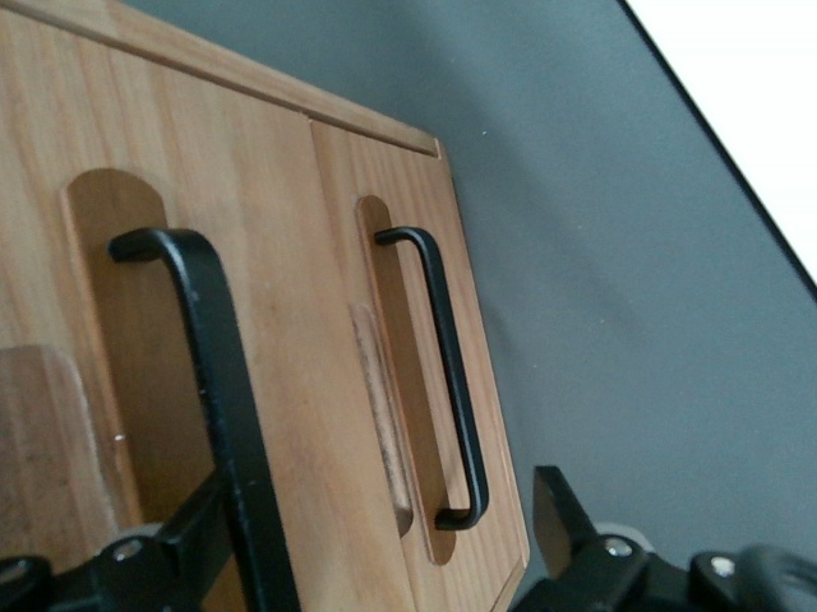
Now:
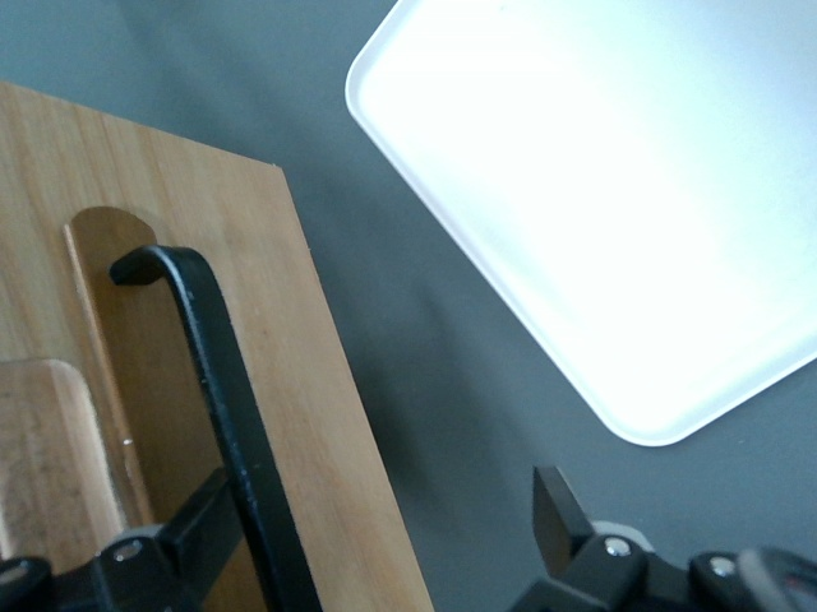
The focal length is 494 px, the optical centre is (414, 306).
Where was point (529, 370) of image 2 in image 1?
[780, 319]
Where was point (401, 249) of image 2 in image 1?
[625, 145]
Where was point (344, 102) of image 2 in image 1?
out of view
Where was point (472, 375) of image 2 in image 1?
[694, 315]
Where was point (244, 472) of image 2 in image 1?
on the gripper
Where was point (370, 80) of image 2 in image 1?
out of view
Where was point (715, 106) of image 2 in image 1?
out of view
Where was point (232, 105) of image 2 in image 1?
out of view
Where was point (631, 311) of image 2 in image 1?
out of view
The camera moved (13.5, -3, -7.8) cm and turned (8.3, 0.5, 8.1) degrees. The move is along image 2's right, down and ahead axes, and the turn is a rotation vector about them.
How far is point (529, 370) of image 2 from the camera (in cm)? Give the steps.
In image 1: (780, 319)
Lens distortion: small
Corrected for the turn = (780, 319) rotated by (-8.3, -0.5, -8.1) degrees = (779, 339)
Parallax in x = 779 - 529 = 250 px
Pixels from centre = 779 - 414 = 365 px
Depth = (focal length * move right - pixels from centre * move ahead) / parallax = (494 * 13.5 - 365 * (-7.8)) / 250 = (6669 - (-2847)) / 250 = 9516 / 250 = 38.1 cm
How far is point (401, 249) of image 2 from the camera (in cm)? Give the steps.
In image 1: (625, 145)
Lens distortion: small
Corrected for the turn = (625, 145) rotated by (-8.3, -0.5, -8.1) degrees = (593, 195)
Parallax in x = 593 - 401 = 192 px
Pixels from centre = 593 - 414 = 179 px
Depth = (focal length * move right - pixels from centre * move ahead) / parallax = (494 * 13.5 - 179 * (-7.8)) / 192 = (6669 - (-1396.2)) / 192 = 8065.2 / 192 = 42.0 cm
